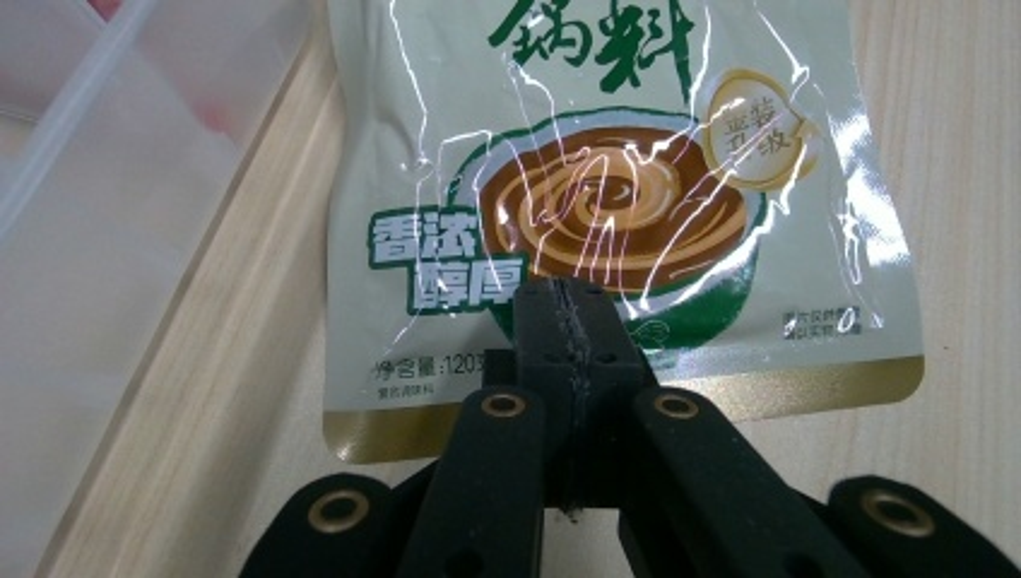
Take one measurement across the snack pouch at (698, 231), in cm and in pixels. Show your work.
Physical size ≈ 13.5 cm
Endpoints: (331, 231), (901, 231)
Apparent size = 901 − 331 = 570 px
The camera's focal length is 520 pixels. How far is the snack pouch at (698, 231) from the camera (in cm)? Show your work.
Distance = focal length × physical size / apparent size = 520 × 13.5 / 570 = 12.3 cm
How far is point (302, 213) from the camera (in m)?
0.122
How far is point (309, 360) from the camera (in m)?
0.112
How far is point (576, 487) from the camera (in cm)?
7.4
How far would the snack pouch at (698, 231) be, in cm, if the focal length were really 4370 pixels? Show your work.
Distance = focal length × physical size / apparent size = 4370 × 13.5 / 570 = 103.5 cm
